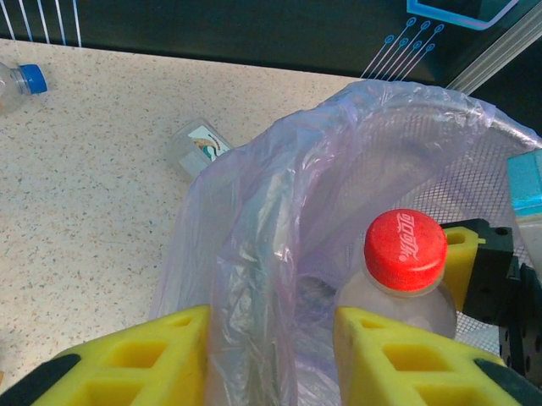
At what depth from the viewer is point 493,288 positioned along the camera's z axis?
18.2 centimetres

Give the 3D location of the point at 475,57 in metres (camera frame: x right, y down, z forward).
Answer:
(0.446, -0.315, 0.710)

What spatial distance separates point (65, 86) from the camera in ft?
1.343

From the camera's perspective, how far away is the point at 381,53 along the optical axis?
0.623 metres

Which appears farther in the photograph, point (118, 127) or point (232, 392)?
point (118, 127)

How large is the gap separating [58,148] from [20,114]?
0.059 meters

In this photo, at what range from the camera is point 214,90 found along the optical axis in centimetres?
49.9

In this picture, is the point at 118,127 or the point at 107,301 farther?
the point at 118,127

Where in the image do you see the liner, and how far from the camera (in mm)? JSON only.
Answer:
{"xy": [279, 211], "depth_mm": 97}

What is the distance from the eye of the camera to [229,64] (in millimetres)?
535

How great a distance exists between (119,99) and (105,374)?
17.42 inches

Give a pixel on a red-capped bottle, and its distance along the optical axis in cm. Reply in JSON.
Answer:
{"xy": [405, 252], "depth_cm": 12.4}

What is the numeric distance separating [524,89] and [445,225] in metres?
0.672

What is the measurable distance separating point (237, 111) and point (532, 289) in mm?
424

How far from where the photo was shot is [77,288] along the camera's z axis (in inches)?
12.52

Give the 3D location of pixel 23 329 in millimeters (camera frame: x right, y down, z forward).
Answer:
(-219, 112, 288)

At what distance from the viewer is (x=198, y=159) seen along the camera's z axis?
37.8 cm

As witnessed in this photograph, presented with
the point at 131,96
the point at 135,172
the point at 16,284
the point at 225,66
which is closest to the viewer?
the point at 16,284

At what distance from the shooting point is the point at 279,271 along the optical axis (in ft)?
0.289
